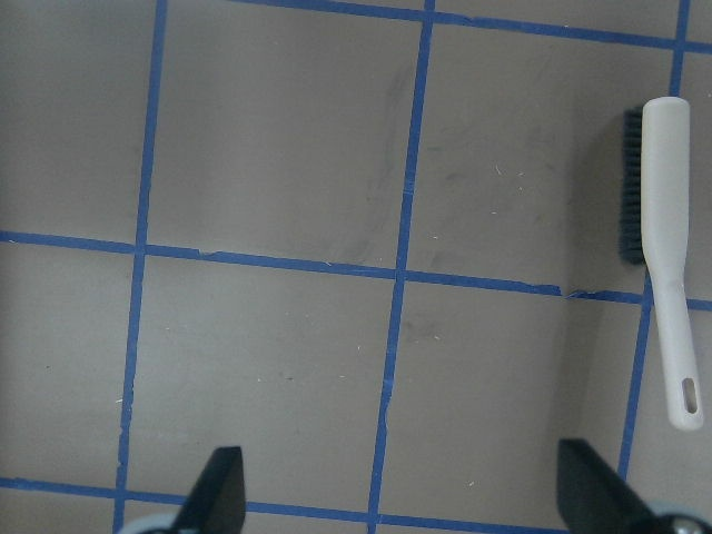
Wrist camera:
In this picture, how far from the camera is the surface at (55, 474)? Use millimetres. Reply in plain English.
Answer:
The scene depth at the surface at (55, 474) is 493 mm.
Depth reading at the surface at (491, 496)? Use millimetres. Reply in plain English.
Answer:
In camera coordinates, the surface at (491, 496) has a depth of 498 mm.
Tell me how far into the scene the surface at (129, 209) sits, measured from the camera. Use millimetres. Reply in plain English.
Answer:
The surface at (129, 209) sits 475 mm from the camera.
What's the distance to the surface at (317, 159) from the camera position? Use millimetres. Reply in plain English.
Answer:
Measured from the camera, the surface at (317, 159) is 474 mm away.
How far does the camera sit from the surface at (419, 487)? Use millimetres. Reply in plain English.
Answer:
The camera is separated from the surface at (419, 487) by 496 mm.
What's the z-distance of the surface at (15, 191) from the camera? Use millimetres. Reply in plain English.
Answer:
In camera coordinates, the surface at (15, 191) has a depth of 473 mm.
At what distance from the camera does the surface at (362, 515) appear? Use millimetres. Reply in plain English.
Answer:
From the look of it, the surface at (362, 515) is 498 mm from the camera.
